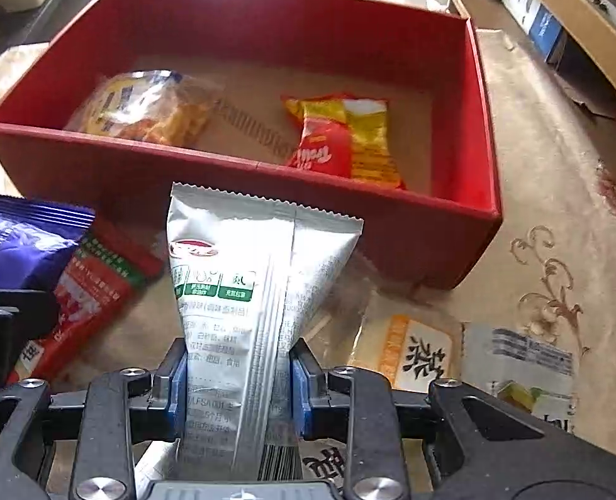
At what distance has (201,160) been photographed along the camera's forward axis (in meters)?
0.205

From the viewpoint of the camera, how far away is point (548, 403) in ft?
0.652

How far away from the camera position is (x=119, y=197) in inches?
9.53

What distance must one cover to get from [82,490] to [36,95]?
27.6 centimetres

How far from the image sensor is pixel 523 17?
0.736 metres

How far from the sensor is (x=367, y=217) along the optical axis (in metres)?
0.215

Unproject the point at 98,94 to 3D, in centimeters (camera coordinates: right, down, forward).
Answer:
(-13.9, -10.7, 28.2)

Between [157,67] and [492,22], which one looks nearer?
[157,67]

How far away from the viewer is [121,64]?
0.335 meters

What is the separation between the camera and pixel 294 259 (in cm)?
14.1

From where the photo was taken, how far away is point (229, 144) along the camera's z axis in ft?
0.989

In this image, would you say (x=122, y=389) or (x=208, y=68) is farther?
(x=208, y=68)

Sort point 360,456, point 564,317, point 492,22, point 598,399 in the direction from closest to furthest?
point 360,456 → point 598,399 → point 564,317 → point 492,22

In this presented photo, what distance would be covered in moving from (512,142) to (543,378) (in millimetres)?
189

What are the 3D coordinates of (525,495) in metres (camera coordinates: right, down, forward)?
(0.032, 0.034, 0.055)

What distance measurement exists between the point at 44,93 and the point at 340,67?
0.216m

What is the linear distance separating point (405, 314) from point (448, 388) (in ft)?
0.368

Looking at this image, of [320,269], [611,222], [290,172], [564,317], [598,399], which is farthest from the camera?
[611,222]

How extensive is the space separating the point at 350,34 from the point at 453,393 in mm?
295

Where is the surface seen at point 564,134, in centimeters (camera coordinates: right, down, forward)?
(21.2, -9.1, 33.4)

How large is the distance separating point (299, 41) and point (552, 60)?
1.856 feet

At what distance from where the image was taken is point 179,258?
0.460ft

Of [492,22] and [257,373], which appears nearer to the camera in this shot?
[257,373]
